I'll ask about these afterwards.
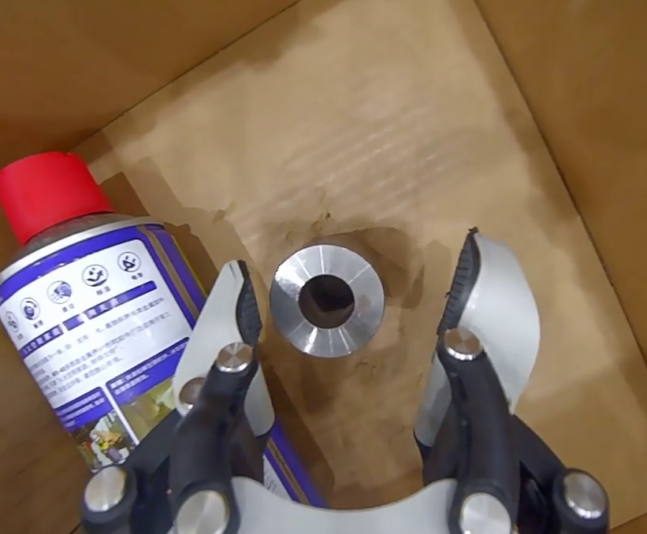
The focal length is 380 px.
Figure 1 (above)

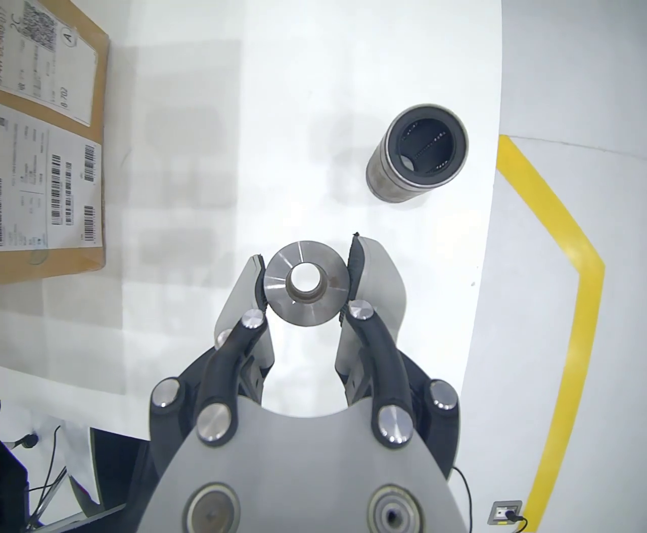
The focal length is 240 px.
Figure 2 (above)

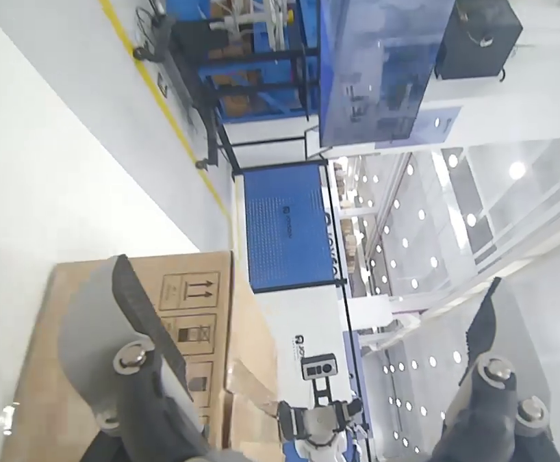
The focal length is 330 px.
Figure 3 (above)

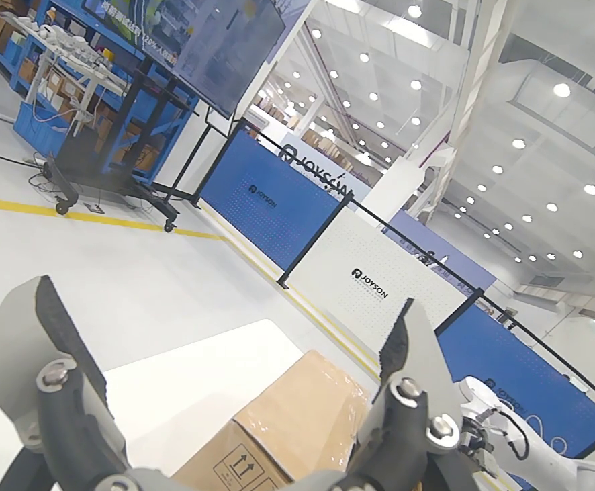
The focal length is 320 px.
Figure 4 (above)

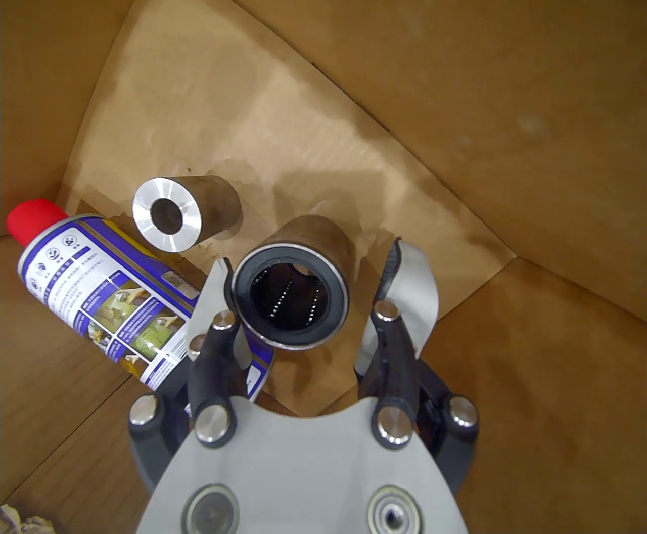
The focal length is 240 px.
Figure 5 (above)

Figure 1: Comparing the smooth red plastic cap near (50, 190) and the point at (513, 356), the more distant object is the smooth red plastic cap near (50, 190).
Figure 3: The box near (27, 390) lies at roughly 24.9 cm from the camera.
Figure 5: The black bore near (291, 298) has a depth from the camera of 12.3 cm.
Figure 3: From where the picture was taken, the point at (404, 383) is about 601.0 cm away.
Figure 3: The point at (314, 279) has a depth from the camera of 334.9 cm.
